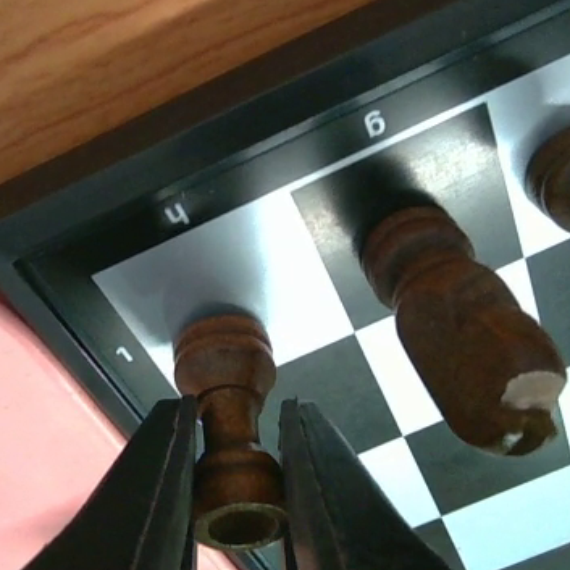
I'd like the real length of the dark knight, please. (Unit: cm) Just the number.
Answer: 4
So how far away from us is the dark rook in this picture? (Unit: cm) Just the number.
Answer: 10
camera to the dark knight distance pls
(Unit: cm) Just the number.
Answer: 8
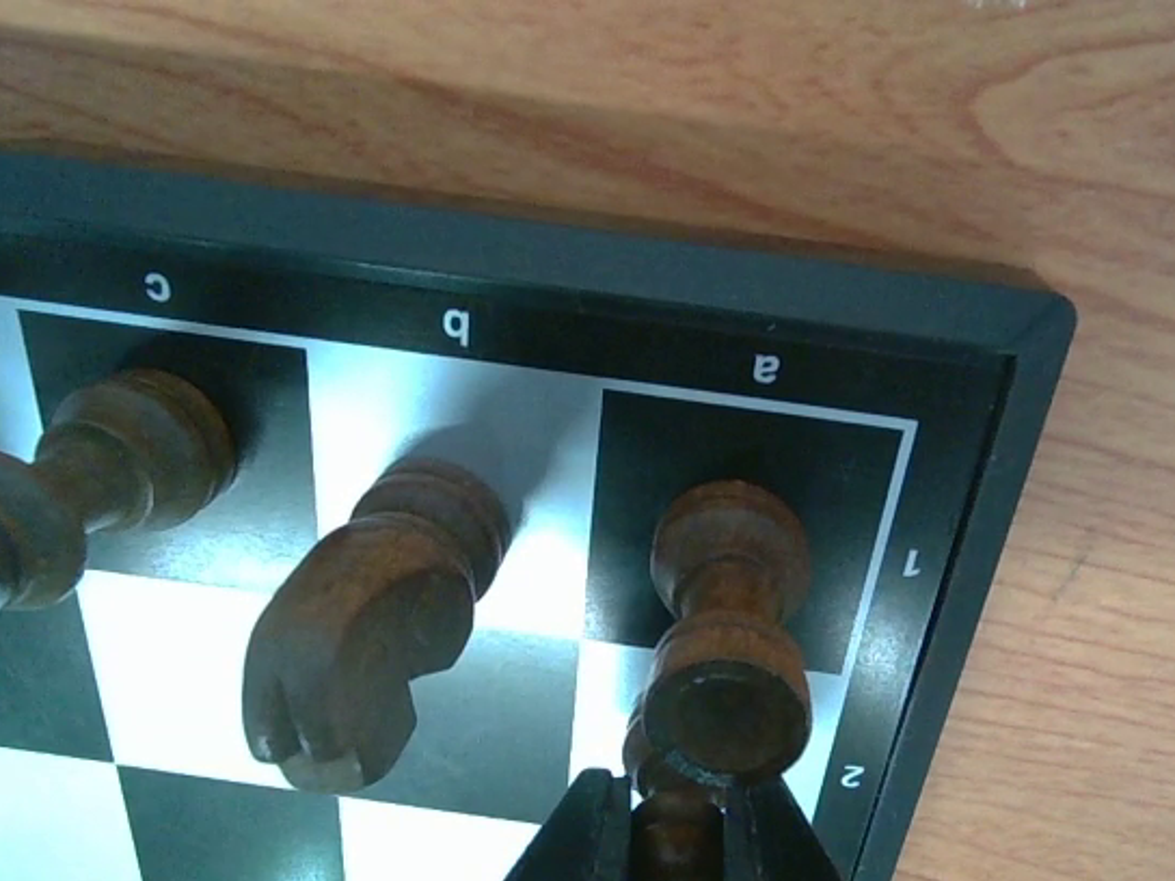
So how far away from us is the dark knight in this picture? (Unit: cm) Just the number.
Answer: 7
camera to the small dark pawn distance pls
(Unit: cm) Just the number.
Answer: 8
